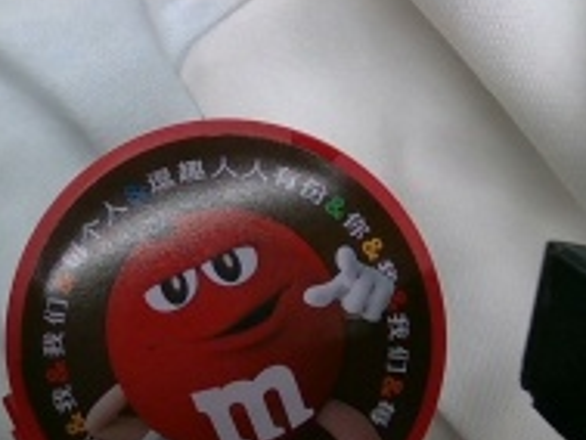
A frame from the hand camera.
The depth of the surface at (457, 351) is 16 cm.
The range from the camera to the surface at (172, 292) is 9 cm.
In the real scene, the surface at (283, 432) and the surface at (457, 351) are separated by 8 cm, point to point.
